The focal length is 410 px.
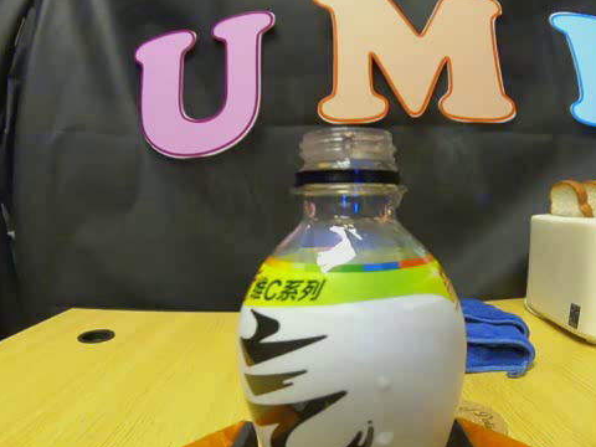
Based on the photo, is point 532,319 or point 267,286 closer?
point 267,286

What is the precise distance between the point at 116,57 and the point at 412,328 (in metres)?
0.838

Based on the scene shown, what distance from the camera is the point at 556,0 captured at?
1.945 ft

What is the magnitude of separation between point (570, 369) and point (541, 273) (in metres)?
0.206

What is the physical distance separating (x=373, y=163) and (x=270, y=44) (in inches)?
26.27

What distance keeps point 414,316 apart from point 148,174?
711 mm

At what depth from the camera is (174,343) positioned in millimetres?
523

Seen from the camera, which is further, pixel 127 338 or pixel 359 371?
pixel 127 338

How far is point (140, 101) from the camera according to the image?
70.0 centimetres

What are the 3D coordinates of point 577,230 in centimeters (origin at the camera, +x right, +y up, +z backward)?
(32.5, -0.4, -38.0)

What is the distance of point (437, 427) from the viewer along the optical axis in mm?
92

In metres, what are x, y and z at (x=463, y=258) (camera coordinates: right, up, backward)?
(0.287, -0.068, -0.641)

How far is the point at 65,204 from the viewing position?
2.276ft

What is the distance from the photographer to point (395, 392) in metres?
0.084

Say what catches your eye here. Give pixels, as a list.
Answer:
- uncapped water bottle (352, 417)

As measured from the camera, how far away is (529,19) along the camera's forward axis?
1.972 ft

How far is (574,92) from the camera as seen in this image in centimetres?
59.3

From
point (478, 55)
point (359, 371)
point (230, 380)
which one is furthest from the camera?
point (478, 55)
